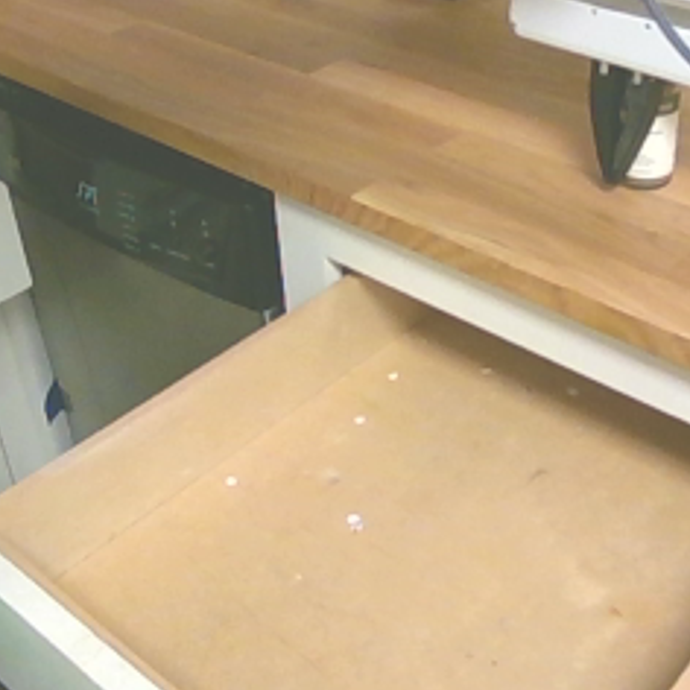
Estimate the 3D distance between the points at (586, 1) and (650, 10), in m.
0.052
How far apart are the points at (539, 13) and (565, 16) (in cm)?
2.4
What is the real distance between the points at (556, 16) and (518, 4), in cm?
3.5
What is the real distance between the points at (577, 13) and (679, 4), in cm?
8.4
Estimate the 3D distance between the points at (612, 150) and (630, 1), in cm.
12.0
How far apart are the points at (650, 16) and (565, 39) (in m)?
0.075
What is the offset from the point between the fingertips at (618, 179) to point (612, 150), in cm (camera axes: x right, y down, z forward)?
-0.6, -2.1, -1.3
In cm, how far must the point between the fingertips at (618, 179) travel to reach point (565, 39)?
11.6
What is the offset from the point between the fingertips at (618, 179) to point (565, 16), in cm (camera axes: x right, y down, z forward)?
-4.6, -11.6, -4.5
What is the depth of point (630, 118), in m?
0.826
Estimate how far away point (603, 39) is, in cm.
80.7
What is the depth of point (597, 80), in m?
0.833
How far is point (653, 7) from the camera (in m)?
0.773
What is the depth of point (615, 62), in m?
0.817
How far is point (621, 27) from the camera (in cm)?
79.4
